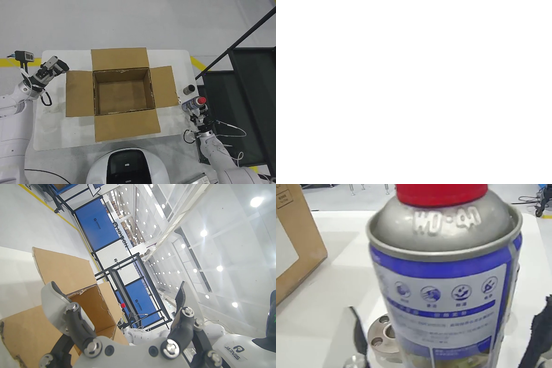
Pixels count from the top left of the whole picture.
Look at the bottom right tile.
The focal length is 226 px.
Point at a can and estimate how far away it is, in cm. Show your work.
Pixel: (445, 288)
Opposite edges: (375, 274), (519, 258)
Size in the image = sqrt((519 - 375)^2 + (274 - 258)^2) = 145 px
True size ≈ 5.4 cm
Distance from the camera = focal length * true size / size in the image = 226 * 5.4 / 145 = 8.4 cm
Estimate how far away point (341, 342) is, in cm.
9.4
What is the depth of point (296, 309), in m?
0.294
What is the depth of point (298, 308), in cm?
29.5
